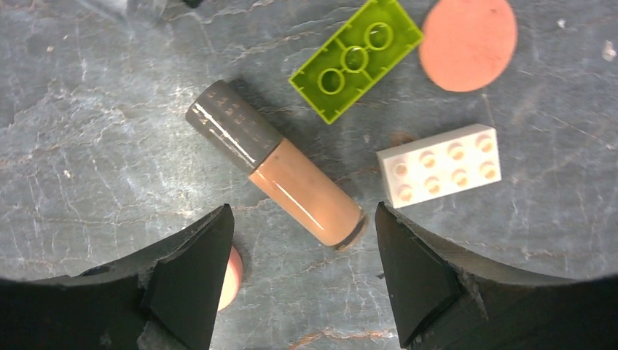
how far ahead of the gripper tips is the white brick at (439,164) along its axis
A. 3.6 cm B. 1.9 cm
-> A
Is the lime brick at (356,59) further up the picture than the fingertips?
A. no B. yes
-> B
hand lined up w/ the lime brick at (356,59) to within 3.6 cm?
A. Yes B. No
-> B
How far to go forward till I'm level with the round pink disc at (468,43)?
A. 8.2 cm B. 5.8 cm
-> A
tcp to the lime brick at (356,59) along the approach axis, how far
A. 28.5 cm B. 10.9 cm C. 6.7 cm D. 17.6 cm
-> C
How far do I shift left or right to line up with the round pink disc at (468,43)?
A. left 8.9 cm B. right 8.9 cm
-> B
